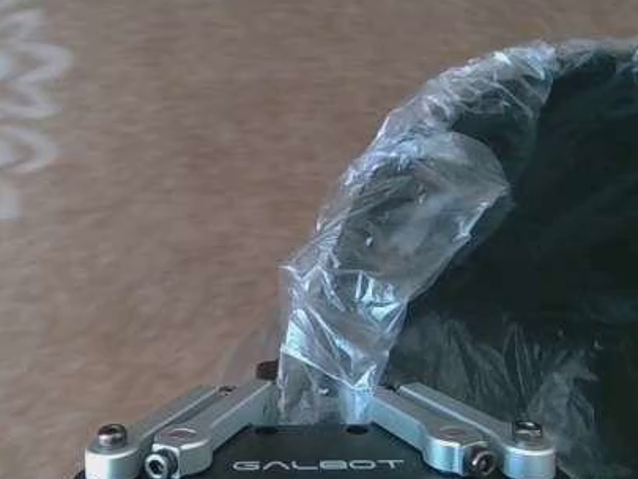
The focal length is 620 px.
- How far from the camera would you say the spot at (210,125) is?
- 540 mm
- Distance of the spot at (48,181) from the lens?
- 485 mm
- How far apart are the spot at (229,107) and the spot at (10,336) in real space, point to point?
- 265 mm
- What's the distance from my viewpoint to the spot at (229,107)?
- 551 mm
